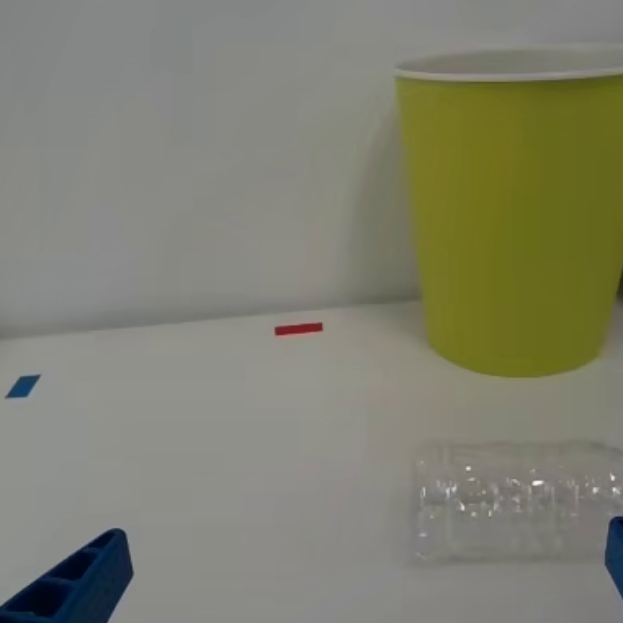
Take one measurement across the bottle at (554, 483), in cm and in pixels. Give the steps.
True span ≈ 6.2 cm
Opposite edges: (554, 443), (554, 556)
Span in pixels = 556 - 443 = 113 px
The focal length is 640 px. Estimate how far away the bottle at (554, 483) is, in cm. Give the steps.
Depth = focal length · true span / span in pixels = 640 · 6.2 / 113 = 35.1 cm
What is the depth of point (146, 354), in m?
0.59
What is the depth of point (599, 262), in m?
0.48
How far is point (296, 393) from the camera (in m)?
0.52
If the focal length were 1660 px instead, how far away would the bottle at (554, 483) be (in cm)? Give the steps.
Depth = focal length · true span / span in pixels = 1660 · 6.2 / 113 = 91.1 cm
